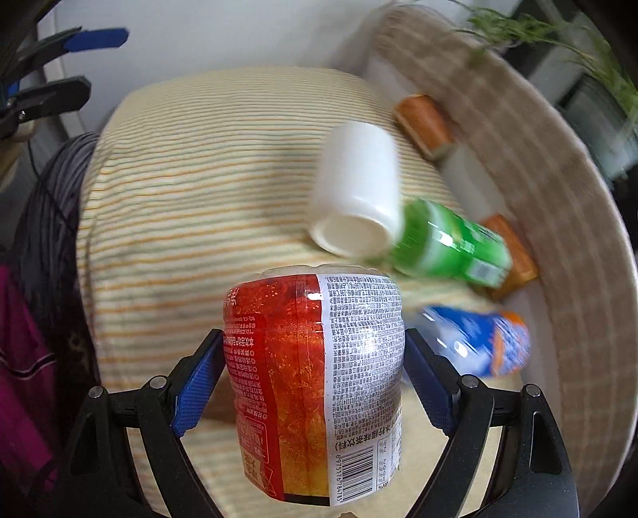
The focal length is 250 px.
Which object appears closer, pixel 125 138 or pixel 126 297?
pixel 126 297

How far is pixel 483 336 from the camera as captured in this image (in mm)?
133

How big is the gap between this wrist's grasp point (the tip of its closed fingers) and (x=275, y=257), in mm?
76

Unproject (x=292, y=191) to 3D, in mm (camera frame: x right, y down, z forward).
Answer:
(-19, -66, 212)

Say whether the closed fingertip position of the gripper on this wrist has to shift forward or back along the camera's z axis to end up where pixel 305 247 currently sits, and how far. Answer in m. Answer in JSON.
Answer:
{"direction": "forward", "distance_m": 0.065}

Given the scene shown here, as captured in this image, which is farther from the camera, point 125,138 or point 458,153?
point 458,153

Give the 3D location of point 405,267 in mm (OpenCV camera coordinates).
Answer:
(70, 2, 179)

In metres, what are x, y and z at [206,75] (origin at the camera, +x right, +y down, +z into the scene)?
(-0.168, -0.295, 0.269)

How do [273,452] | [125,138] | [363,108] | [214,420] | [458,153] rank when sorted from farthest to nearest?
[363,108] → [458,153] → [125,138] → [214,420] → [273,452]

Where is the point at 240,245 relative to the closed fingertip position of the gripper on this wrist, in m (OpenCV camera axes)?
(-0.057, -0.052, 0.052)

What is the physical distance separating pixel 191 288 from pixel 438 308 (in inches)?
6.80

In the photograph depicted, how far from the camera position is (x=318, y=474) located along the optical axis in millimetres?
65

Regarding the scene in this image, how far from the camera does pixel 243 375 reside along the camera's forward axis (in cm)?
8.0

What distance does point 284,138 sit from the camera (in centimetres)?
23.8

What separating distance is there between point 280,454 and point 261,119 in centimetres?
29.9

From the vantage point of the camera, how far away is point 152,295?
149 mm

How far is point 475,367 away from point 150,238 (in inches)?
9.98

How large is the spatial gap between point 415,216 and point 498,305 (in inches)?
6.96

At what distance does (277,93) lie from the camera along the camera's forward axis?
275mm

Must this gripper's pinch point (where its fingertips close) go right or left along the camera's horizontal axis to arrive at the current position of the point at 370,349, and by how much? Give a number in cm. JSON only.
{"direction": "right", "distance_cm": 1.8}

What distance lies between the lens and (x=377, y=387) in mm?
79

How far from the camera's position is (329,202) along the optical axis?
14.9 centimetres

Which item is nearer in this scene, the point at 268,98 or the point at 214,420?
the point at 214,420

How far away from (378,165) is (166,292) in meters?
0.175

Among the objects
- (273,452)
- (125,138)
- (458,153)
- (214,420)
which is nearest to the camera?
(273,452)

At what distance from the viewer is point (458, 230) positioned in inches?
6.56
